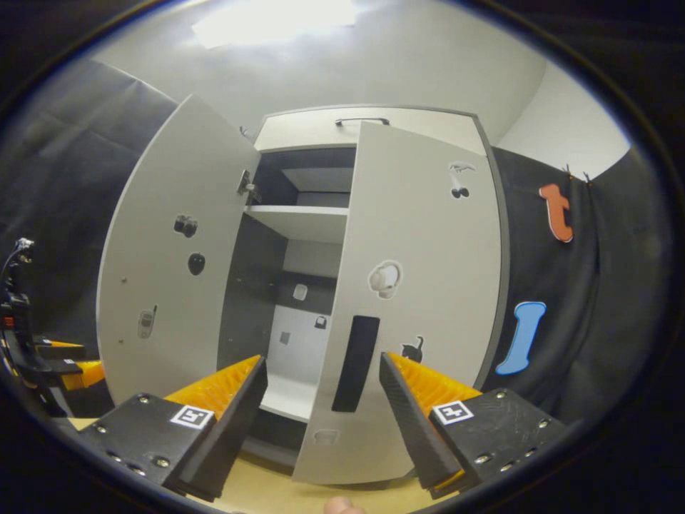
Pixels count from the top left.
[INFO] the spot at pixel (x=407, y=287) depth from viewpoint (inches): 11
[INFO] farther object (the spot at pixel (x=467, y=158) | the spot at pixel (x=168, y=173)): spot at pixel (x=467, y=158)
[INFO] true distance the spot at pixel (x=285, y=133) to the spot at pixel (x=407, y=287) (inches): 19
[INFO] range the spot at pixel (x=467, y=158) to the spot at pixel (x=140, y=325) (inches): 23
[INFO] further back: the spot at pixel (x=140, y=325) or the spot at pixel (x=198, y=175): spot at pixel (x=198, y=175)
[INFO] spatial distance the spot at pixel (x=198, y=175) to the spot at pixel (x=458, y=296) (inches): 18
